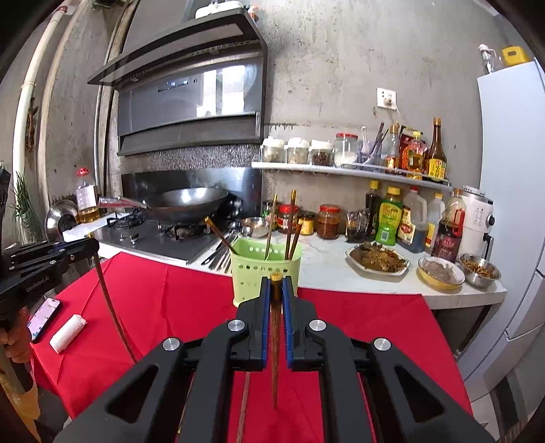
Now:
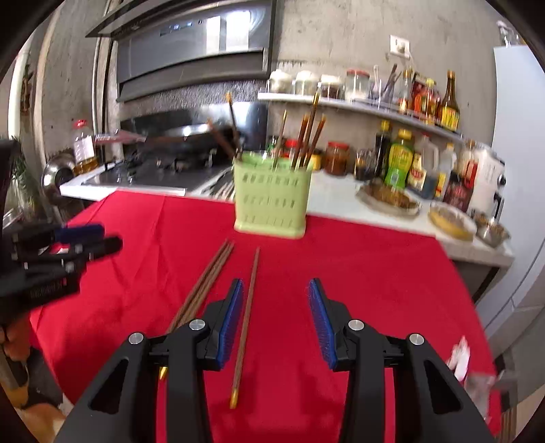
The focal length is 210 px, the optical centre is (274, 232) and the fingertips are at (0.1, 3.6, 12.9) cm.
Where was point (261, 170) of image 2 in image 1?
[254, 262]
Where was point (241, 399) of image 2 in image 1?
out of view
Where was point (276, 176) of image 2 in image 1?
[268, 266]
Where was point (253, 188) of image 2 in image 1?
[248, 274]
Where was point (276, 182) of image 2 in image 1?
[268, 269]
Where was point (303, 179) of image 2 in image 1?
[292, 266]
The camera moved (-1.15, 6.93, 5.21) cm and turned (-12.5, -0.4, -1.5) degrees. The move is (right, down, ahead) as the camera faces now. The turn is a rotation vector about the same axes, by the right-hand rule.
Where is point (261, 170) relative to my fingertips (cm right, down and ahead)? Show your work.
Match in image 1: (254, 262)
Lens distortion: small
Without the rotation = (254, 262) rotated by (12.5, 0.4, 1.5) degrees = (255, 215)
Disparity in y = 215 - 170 = 45 px
Pixels from centre = 215 - 232 = -17 px
Depth = (focal length * move down - pixels from centre * move ahead) / disparity = (210 * 6.93 - (-17) * 5.21) / 45 = (1455.3 - (-88.57)) / 45 = 1543.87 / 45 = 34.3 cm
Right of the camera: about -2.3 cm
Down from the camera: about -10.5 cm
From the fingertips = (right, down, depth) - fingertips = (-2.3, -10.5, 34.3) - (0.1, 3.6, 12.9) = (-2.4, -14.1, 21.4) cm
Between the fingers? no
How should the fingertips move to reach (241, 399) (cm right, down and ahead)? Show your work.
Match in image 1: out of view, so can't triangulate
Estimated depth: about 15.9 cm
Right of the camera: about -3.4 cm
Down from the camera: about 16.7 cm
From the fingertips = (right, down, depth) - fingertips = (-3.4, 16.7, 15.9) - (0.1, 3.6, 12.9) = (-3.5, 13.1, 3.0) cm
Between the fingers? no
